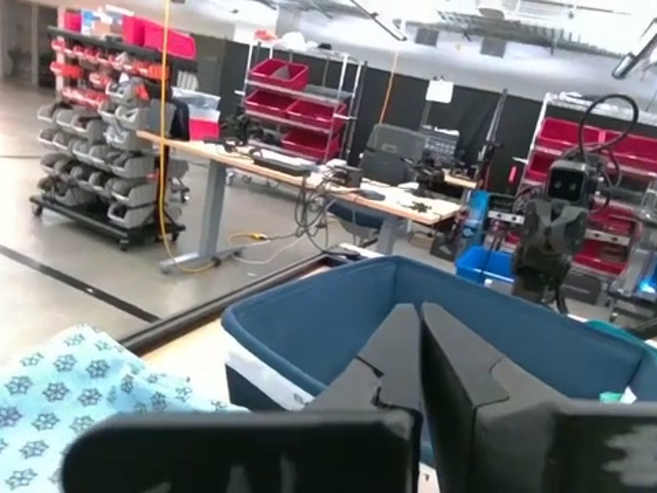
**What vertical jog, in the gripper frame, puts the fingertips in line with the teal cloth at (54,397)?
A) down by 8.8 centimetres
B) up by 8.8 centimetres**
A)

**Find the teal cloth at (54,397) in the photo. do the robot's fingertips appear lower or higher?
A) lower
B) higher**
B)

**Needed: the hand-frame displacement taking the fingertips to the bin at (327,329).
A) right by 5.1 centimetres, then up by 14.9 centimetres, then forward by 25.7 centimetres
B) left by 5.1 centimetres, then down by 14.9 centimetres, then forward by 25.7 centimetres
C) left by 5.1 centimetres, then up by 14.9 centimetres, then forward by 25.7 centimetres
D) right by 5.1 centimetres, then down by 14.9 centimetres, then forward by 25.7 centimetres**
B)

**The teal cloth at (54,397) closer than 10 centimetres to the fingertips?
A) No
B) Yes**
A)

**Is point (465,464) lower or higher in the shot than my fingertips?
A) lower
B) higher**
A)

